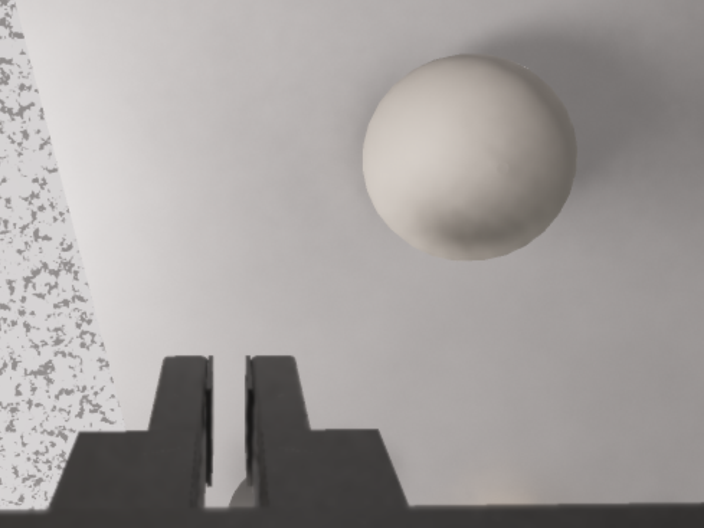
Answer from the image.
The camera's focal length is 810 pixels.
The hand-frame displacement from the fingertips to the ball @ (470,157) is 6.8 centimeters right, 4.5 centimeters up and 6.3 centimeters forward.
